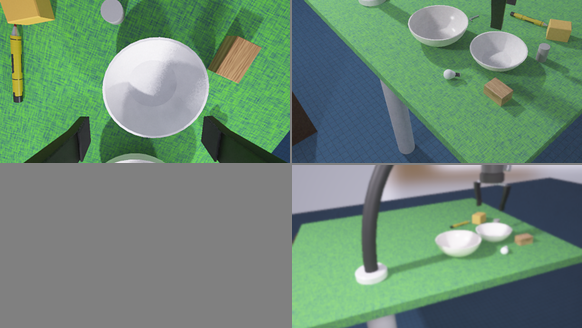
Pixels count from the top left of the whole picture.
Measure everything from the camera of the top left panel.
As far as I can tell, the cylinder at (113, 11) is 7 inches from the camera.
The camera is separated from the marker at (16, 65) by 8 inches.
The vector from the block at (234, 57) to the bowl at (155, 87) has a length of 4 inches.
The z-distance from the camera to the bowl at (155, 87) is 9 inches.
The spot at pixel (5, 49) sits 8 inches from the camera.
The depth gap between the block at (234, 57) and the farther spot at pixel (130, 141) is 2 inches.
